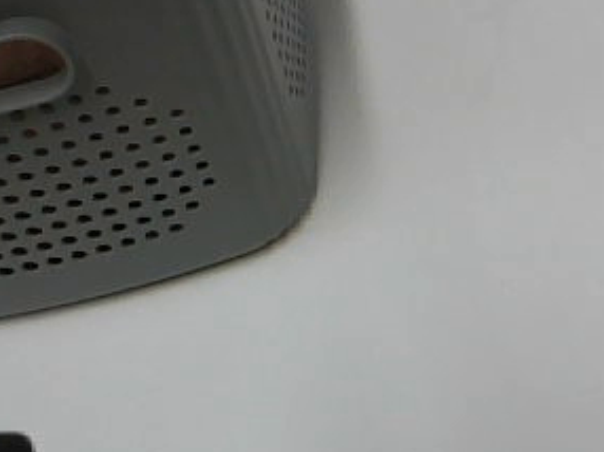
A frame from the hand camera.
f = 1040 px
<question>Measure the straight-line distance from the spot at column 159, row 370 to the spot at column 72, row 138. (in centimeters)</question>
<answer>Around 10.5cm, point to point.</answer>
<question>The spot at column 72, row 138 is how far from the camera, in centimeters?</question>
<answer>Estimated at 38.4cm.</answer>
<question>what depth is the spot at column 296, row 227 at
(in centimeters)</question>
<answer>The spot at column 296, row 227 sits about 46.8cm away.</answer>
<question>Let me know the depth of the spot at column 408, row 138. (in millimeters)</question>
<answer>Close to 490mm.</answer>
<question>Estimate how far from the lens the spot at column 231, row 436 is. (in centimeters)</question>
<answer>40.7cm from the camera.</answer>
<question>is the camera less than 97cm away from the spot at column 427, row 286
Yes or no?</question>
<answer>yes</answer>
